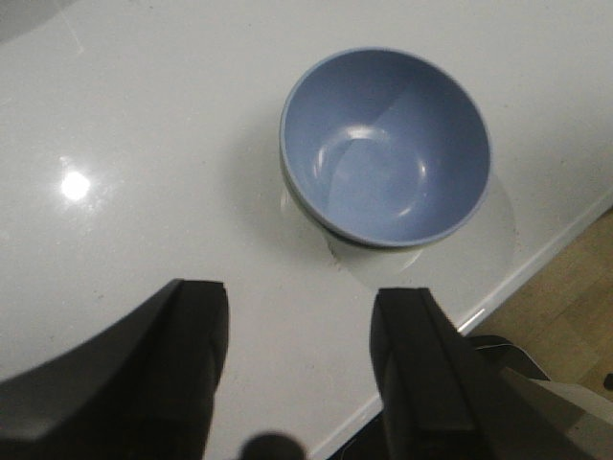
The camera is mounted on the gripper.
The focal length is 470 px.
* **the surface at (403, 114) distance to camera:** 341 millimetres.
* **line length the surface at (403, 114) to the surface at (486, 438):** 294 millimetres.
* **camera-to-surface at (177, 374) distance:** 83 millimetres.
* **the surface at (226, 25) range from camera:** 394 millimetres.
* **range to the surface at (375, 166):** 345 millimetres.
